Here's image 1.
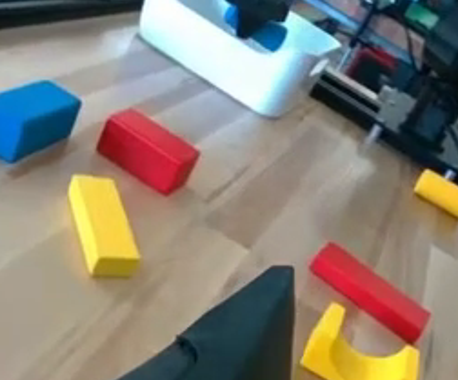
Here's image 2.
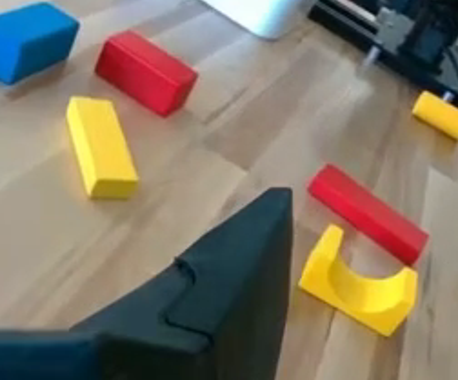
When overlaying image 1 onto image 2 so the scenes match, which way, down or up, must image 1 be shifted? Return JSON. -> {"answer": "up"}
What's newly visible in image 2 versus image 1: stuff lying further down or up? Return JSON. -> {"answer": "down"}
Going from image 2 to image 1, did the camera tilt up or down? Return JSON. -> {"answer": "up"}
